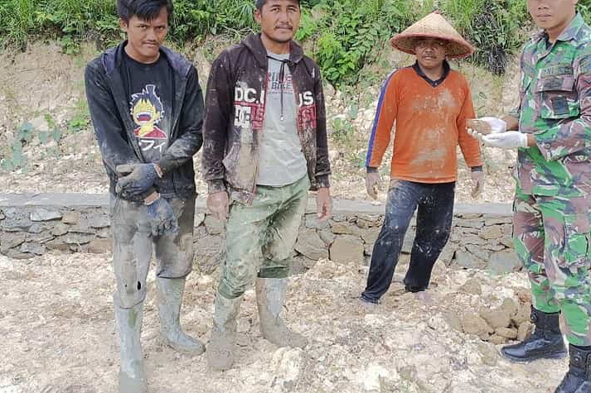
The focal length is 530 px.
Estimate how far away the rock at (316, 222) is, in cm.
393.9
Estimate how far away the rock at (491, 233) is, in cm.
387.3
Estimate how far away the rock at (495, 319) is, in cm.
307.2
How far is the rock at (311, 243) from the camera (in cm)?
395.7
